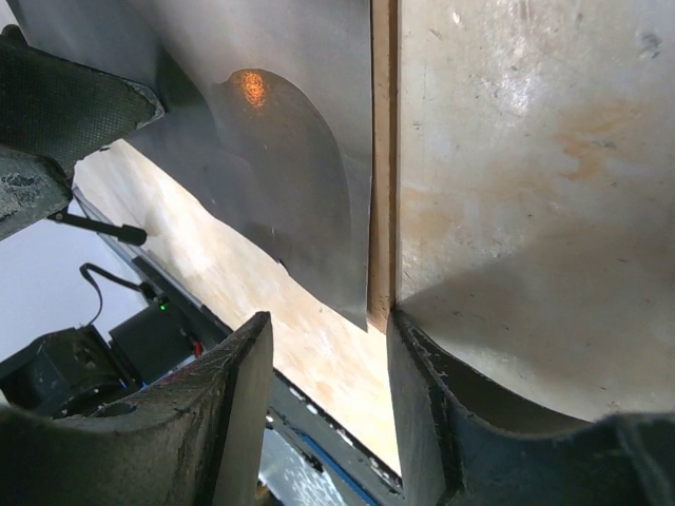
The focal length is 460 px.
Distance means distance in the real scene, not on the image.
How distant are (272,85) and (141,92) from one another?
9.2cm

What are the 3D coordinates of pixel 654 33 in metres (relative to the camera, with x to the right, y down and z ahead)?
(0.040, -0.028, 0.057)

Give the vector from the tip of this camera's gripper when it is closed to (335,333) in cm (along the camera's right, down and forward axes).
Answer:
(0.2, 1.3, 4.4)

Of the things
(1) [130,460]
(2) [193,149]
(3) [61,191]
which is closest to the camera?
(1) [130,460]

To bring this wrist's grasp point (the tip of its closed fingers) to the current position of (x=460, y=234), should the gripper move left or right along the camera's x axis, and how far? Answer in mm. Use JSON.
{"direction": "right", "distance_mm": 30}

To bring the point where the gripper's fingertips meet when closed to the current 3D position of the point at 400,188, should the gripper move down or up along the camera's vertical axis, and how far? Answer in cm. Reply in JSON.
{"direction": "up", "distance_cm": 3.7}

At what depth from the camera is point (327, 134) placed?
0.390ft

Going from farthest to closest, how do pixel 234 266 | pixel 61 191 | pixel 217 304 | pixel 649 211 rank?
pixel 217 304 > pixel 234 266 > pixel 61 191 > pixel 649 211

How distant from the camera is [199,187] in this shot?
219 millimetres

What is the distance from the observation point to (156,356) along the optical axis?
406 millimetres

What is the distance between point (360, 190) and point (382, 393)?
10.6 cm

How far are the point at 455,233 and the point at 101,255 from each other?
0.681m

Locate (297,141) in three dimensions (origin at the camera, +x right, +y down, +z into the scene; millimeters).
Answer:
(-11, -32, 131)

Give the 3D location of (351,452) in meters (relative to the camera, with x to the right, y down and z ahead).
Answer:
(0.009, 0.123, 0.280)

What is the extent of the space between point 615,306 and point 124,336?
40.4 cm

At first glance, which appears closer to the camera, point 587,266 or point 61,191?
point 587,266

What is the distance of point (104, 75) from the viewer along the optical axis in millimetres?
184

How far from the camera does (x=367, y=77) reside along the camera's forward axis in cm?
9.7

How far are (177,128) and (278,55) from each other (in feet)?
0.324

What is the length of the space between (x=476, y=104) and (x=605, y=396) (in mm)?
69

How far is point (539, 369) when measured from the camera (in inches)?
4.29

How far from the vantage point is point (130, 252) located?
517 millimetres

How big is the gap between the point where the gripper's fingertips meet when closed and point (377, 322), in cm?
1.8

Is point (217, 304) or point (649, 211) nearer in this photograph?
point (649, 211)

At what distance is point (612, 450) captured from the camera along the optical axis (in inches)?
1.34

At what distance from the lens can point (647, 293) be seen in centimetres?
7.7

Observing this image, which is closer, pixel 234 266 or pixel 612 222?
pixel 612 222
